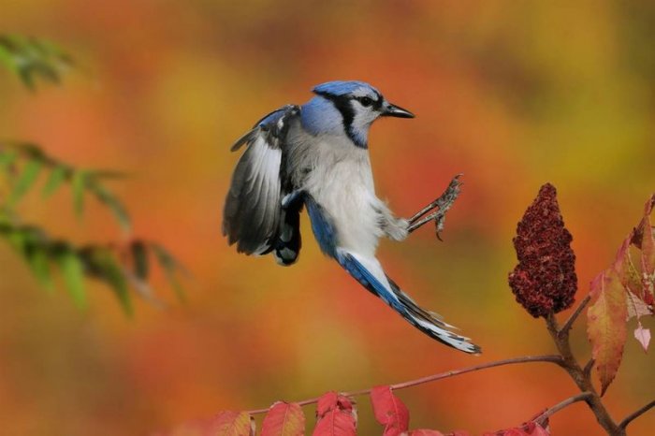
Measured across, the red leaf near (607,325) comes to 28mm.
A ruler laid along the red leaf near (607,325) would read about 90mm.
